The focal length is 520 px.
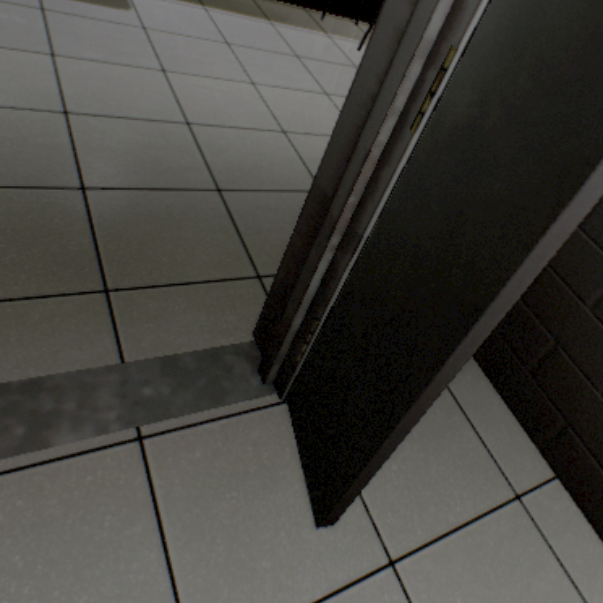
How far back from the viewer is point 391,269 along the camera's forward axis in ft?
3.45

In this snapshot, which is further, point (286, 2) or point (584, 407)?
point (286, 2)

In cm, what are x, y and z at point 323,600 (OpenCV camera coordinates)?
(6, 68, 128)

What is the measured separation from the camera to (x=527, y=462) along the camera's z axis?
171 cm

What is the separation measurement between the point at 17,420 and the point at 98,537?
0.34 m

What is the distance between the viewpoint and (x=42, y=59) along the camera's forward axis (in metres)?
2.45

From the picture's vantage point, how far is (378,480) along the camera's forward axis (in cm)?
152

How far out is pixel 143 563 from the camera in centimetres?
124

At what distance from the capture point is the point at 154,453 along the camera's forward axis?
4.60ft

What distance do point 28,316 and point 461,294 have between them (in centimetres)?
123

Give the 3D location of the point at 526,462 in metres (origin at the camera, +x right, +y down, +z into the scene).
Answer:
(0.75, 0.53, 1.71)

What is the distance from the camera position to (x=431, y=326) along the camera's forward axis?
3.02 feet

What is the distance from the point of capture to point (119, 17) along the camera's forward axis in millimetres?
2996

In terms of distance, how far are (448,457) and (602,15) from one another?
1.35 meters

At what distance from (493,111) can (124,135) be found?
186cm

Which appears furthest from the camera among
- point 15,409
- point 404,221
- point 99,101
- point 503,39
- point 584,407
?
point 99,101

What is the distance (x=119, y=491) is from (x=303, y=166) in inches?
66.5

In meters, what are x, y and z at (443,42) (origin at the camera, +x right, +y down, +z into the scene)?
(0.25, -0.46, 0.85)

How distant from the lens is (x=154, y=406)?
58.3 inches

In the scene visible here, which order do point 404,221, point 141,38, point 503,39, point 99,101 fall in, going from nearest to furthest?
point 503,39 → point 404,221 → point 99,101 → point 141,38

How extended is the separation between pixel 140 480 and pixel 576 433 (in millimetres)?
1280

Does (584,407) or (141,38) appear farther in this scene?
(141,38)
